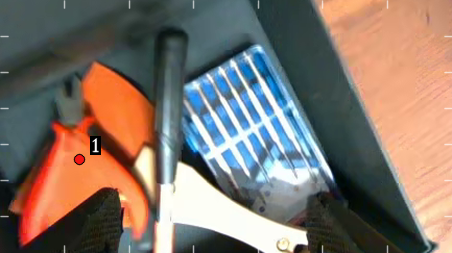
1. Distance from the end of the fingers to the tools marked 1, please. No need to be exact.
The straight-line distance between the gripper tips and the tools marked 1 is 5 inches.
